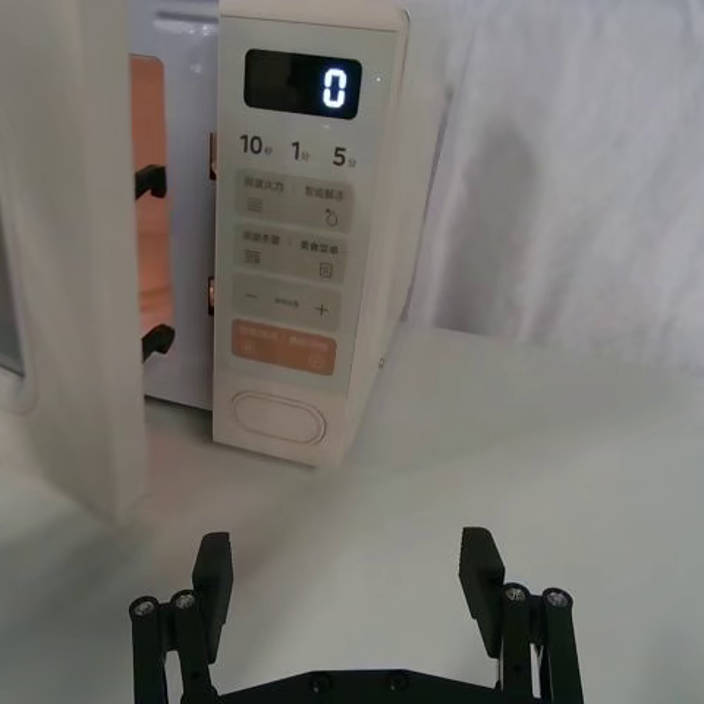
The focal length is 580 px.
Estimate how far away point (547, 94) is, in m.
0.53
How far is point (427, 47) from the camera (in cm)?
32.6
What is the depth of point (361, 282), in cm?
28.8
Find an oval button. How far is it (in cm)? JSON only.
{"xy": [273, 415], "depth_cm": 33.7}
